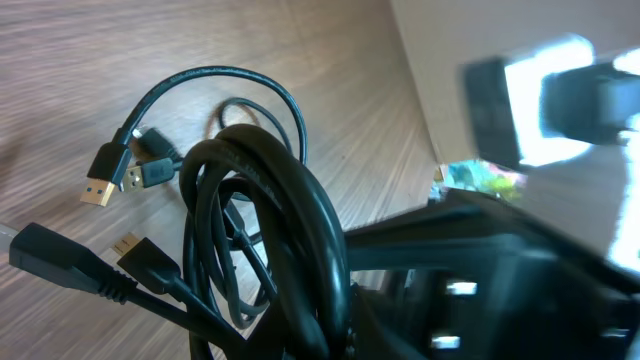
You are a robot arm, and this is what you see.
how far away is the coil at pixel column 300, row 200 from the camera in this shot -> Approximately 2.9 in
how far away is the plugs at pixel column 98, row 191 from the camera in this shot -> Approximately 5.9 in
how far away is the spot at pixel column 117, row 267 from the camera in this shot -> Approximately 7.8 in
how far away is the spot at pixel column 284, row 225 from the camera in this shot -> Approximately 3.1 in
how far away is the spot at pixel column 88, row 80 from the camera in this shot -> Approximately 7.9 in
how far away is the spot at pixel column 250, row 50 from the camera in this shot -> Approximately 13.0 in
